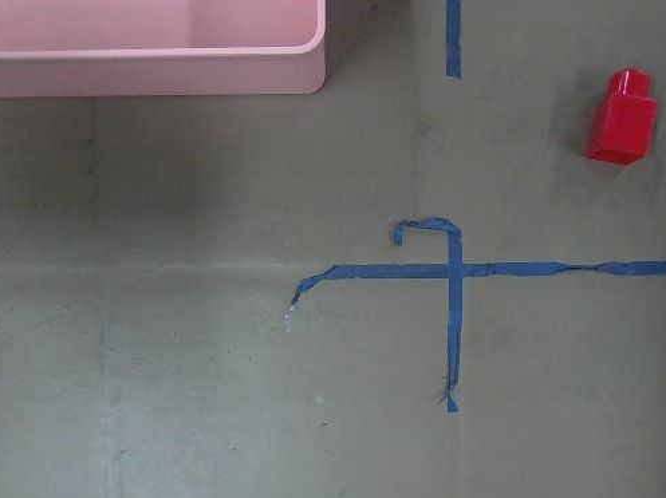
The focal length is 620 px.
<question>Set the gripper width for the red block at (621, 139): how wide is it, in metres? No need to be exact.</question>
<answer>0.04</answer>
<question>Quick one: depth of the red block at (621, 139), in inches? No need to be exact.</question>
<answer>16</answer>
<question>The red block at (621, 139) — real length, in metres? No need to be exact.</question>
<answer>0.06</answer>
